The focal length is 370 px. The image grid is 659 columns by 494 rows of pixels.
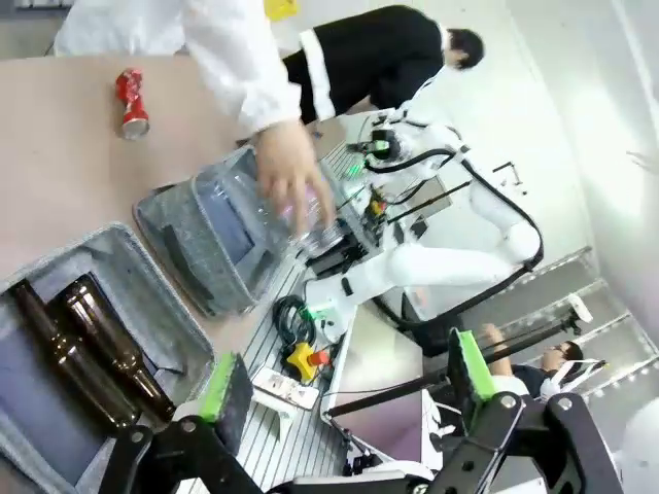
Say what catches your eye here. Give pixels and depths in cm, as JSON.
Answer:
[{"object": "red can", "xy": [129, 103], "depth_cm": 52.5}]

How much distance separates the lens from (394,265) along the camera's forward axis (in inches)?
40.71

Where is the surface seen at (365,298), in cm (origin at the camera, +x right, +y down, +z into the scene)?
(10.8, 14.2, 113.2)

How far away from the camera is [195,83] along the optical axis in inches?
32.29

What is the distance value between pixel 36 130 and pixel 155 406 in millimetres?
400

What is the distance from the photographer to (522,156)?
3.072 metres

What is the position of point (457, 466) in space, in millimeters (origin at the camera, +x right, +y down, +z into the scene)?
(29, 49, 73)

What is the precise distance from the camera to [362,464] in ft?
2.939

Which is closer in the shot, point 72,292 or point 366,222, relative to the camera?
point 72,292

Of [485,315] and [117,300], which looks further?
[485,315]

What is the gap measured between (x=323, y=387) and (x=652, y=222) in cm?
245.9

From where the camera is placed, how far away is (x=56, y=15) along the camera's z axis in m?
1.338

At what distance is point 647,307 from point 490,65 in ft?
8.002

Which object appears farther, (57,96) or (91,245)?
(57,96)

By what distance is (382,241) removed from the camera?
2438 millimetres

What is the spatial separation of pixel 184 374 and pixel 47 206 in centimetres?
28.7

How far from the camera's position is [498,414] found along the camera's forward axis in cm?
8.7

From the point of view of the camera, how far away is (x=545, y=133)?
2886mm
